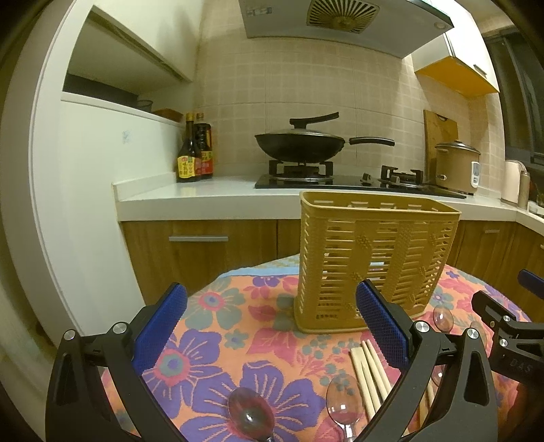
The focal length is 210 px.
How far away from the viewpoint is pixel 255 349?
7.46 inches

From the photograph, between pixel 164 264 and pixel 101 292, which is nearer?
pixel 101 292

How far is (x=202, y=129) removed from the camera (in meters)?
0.786

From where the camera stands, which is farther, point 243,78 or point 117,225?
point 243,78

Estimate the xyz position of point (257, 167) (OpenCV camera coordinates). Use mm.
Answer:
(-68, -279, 973)

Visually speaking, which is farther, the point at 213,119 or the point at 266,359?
the point at 213,119

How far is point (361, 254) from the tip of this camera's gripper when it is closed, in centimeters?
9.4

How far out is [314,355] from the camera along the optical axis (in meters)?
0.181

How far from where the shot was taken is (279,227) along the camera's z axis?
0.439 meters

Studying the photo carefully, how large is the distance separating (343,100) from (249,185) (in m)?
0.722

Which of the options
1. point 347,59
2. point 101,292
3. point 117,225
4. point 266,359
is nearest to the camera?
point 266,359

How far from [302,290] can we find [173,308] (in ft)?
0.499

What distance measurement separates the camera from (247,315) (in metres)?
0.239

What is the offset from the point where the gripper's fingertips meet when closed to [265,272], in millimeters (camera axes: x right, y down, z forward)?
(-10, 42, 203)

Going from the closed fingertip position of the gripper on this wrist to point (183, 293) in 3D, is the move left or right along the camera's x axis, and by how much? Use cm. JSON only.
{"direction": "left", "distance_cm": 4.8}

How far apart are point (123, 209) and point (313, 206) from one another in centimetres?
47.1

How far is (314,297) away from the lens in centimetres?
19.8

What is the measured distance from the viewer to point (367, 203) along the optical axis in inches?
9.03

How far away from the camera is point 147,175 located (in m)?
0.557

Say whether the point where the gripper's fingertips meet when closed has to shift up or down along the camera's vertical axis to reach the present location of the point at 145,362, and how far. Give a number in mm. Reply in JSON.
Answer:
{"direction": "down", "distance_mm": 18}

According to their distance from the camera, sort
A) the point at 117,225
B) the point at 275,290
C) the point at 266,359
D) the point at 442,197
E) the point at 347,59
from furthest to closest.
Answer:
the point at 347,59
the point at 442,197
the point at 117,225
the point at 275,290
the point at 266,359

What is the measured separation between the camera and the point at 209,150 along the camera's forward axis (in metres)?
0.826

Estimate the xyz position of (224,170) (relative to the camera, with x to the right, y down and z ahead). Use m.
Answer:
(-0.230, -0.267, 0.976)

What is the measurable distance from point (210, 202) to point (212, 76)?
2.728ft

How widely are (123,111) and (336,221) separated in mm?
587

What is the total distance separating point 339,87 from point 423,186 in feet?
2.068

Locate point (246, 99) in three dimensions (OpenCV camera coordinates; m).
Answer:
(-0.124, -0.608, 0.869)
